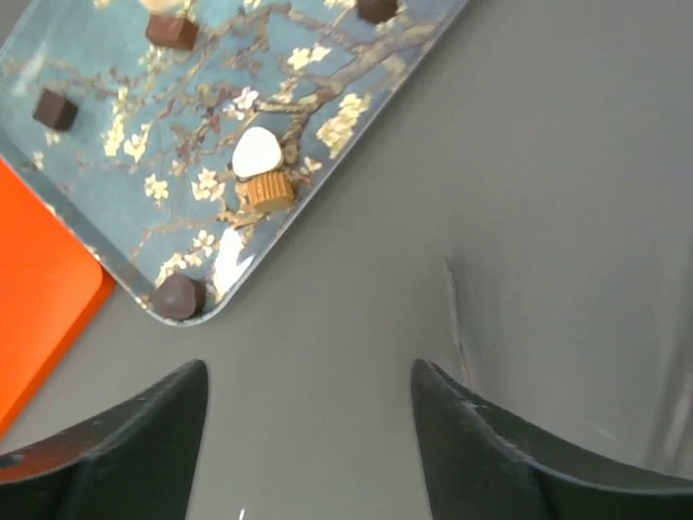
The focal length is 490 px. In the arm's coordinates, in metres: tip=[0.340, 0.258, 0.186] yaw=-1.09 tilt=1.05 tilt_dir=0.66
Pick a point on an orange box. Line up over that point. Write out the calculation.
Orange box: at (14, 288)
Going straight down, the gripper lands at: (391, 374)
Offset right in the picture ≈ -0.314 m
Offset up in the picture ≈ 0.071 m
Picture right, in the arm's axes = (cos(yaw), sin(yaw)) = (cos(-1.09), sin(-1.09)) = (0.462, -0.887)
Picture up, in the arm's axes = (-sin(yaw), cos(yaw)) = (0.887, 0.462)
Move = offset right × picture right + offset up × picture up = -0.314 × (0.462, -0.887) + 0.071 × (0.887, 0.462) = (-0.082, 0.311) m
New position = tip + move = (0.340, 0.258) + (-0.082, 0.311) = (0.258, 0.569) m
Length of the move = √((-0.082)² + 0.311²) = 0.322 m
Lined up before the move (within 0.02 m)? 0.322 ≥ 0.02, so no
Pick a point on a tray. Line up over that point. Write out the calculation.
Tray: at (139, 180)
Going straight down, the gripper lands at: (391, 374)
Offset right in the picture ≈ -0.188 m
Offset up in the picture ≈ 0.145 m
Picture right, in the arm's axes = (cos(yaw), sin(yaw)) = (cos(-1.09), sin(-1.09)) = (0.462, -0.887)
Picture up, in the arm's axes = (-sin(yaw), cos(yaw)) = (0.887, 0.462)
Move = offset right × picture right + offset up × picture up = -0.188 × (0.462, -0.887) + 0.145 × (0.887, 0.462) = (0.042, 0.234) m
New position = tip + move = (0.340, 0.258) + (0.042, 0.234) = (0.382, 0.492) m
Length of the move = √(0.042² + 0.234²) = 0.238 m
Lined up before the move (within 0.02 m)? 0.238 ≥ 0.02, so no
